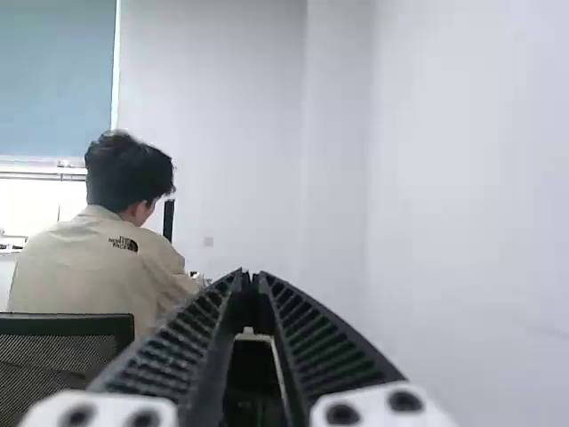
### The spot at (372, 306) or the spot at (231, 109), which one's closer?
The spot at (372, 306).

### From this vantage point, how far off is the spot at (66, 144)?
2.01 m.

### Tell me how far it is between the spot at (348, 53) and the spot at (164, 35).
0.91 m.

